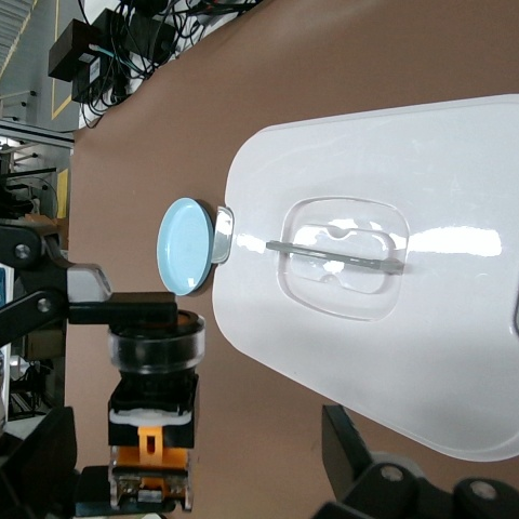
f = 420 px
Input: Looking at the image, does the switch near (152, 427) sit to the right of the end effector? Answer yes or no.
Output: No
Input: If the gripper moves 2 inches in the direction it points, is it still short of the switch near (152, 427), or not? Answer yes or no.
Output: No
